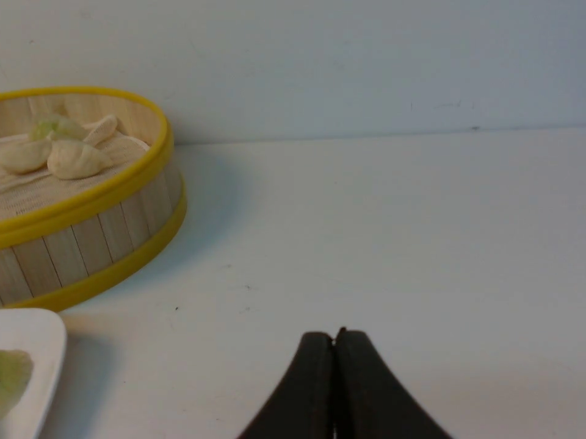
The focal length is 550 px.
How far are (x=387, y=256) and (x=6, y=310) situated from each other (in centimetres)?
25.1

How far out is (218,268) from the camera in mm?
404

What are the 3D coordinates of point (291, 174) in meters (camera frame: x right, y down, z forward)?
(-0.001, -0.042, 0.520)

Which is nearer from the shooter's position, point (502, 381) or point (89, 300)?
point (502, 381)

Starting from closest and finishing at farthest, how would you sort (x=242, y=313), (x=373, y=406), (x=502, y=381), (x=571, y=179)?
(x=373, y=406), (x=502, y=381), (x=242, y=313), (x=571, y=179)

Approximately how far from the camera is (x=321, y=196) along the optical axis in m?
0.482

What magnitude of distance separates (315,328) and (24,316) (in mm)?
175

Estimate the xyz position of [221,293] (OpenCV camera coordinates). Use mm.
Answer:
(-49, 51, 380)

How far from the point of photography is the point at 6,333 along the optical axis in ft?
1.117

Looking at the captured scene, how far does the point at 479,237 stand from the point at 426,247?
0.140 ft

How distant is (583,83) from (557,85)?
25 mm

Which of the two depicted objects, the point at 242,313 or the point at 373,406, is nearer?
the point at 373,406

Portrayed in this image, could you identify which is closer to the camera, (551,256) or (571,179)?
(551,256)

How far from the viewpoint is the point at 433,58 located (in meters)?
0.532

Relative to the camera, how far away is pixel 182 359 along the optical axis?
331mm

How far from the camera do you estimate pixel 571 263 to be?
37.8 centimetres

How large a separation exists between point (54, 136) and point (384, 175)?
29.7 centimetres

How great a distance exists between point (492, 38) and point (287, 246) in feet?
0.946

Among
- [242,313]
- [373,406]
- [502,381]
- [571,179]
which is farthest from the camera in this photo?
[571,179]

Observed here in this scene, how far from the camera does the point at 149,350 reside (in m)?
0.339

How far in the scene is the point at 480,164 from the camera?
0.511m

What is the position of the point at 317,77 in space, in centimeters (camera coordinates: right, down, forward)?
(2.4, -14.0, 54.8)

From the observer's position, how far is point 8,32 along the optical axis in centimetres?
53.5
